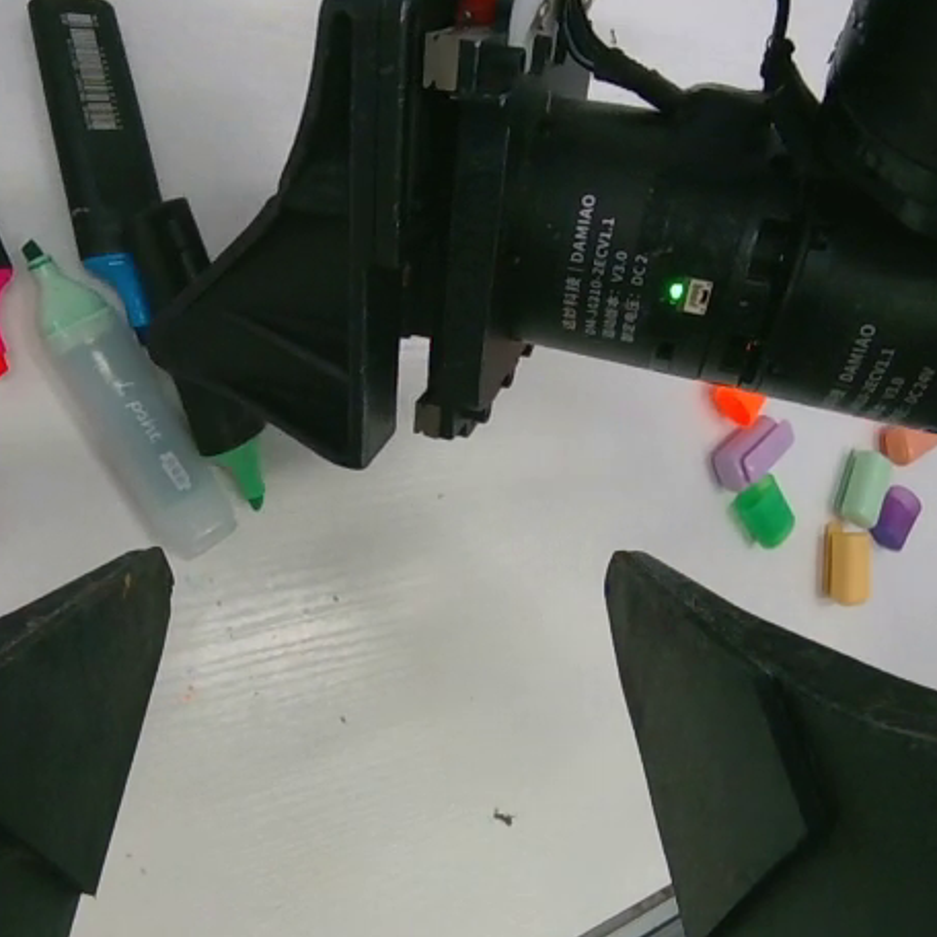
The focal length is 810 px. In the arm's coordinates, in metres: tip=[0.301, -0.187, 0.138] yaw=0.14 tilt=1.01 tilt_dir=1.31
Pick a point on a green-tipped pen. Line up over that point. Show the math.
Green-tipped pen: pixel (225, 442)
Where the gripper would land: (198, 532)
Error right in the image ~ 0.007 m
Error up in the image ~ 0.028 m
Image right, in the arm's axes = (cos(yaw), sin(yaw)) = (cos(0.14), sin(0.14)) = (0.990, 0.140)
Image up, in the arm's axes = (-sin(yaw), cos(yaw)) = (-0.140, 0.990)
Move = error right * image right + error up * image up = 0.007 * (0.990, 0.140) + 0.028 * (-0.140, 0.990) = (0.003, 0.029) m
Target = tip + move = (0.301, -0.187) + (0.003, 0.029) = (0.304, -0.158) m
Length of the move = sqrt(0.003**2 + 0.029**2) = 0.029 m
Lined up before the move (within 0.02 m)? 0.029 >= 0.02, so no
